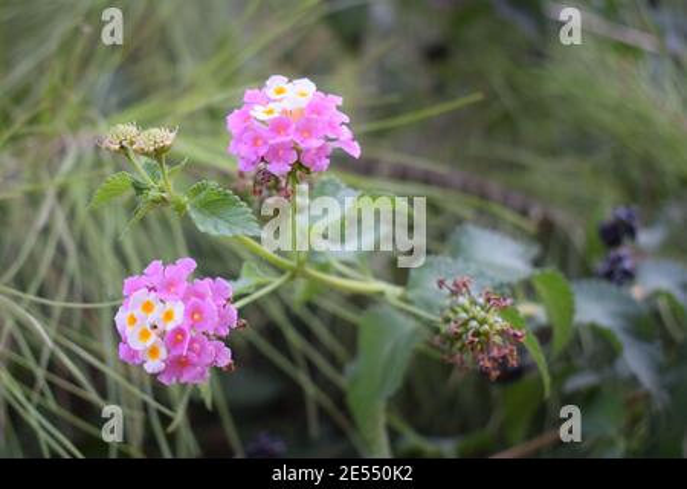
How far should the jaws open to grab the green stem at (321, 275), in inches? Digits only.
0.1

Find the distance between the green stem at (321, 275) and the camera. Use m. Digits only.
0.420

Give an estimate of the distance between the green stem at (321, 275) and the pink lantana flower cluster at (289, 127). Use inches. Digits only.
2.3

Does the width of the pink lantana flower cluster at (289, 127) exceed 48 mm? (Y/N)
N

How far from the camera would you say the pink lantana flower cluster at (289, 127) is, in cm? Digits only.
37.7

